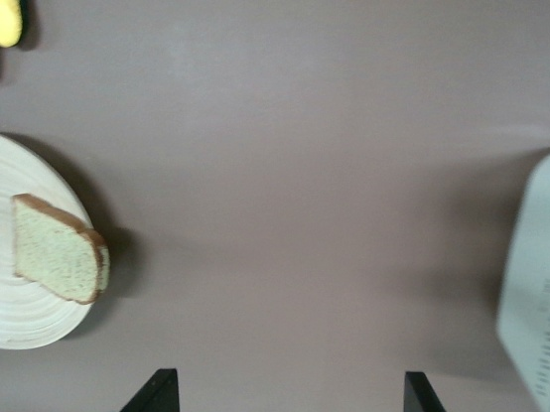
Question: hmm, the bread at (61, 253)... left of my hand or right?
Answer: Left.

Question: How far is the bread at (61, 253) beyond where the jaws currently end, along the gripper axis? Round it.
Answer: 12 inches along the approach axis.

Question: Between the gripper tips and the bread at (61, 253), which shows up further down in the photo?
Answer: The gripper tips are further down in the photo.

